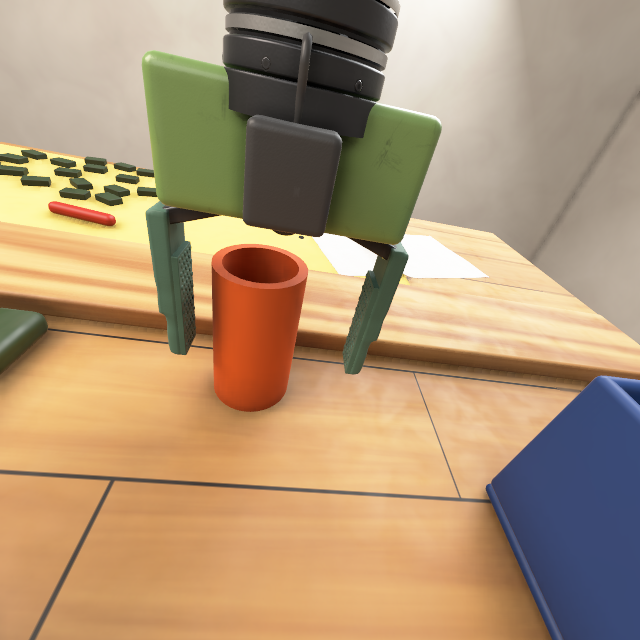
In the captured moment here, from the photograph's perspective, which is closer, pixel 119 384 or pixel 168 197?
pixel 168 197

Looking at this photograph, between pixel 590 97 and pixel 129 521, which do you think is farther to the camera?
pixel 590 97

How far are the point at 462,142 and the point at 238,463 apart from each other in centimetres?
211.9

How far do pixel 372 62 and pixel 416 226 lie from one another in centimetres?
65.6

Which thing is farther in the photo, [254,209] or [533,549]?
[533,549]

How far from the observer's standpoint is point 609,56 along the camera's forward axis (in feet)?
5.161

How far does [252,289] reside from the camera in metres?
0.173

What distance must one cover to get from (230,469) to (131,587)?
0.069 m

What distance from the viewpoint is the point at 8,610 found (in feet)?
0.440

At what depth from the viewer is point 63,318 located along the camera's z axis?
0.913 feet

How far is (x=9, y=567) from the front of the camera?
0.145m

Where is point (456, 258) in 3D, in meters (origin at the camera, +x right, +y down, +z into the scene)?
(0.261, -0.118, 0.594)

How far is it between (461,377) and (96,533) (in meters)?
0.307

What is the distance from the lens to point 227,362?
21.1cm

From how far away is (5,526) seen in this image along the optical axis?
0.156 m

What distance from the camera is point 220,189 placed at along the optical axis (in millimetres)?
129

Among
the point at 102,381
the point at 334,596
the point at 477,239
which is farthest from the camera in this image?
the point at 477,239

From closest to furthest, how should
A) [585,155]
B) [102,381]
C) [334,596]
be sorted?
[334,596]
[102,381]
[585,155]

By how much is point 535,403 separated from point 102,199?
0.633 m

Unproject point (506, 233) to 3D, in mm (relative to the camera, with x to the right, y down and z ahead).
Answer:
(1270, -589, 2115)

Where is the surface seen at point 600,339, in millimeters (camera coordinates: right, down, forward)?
(353, 25, 391)

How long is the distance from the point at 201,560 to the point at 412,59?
2.068 metres

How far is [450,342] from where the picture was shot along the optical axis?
32.3 cm
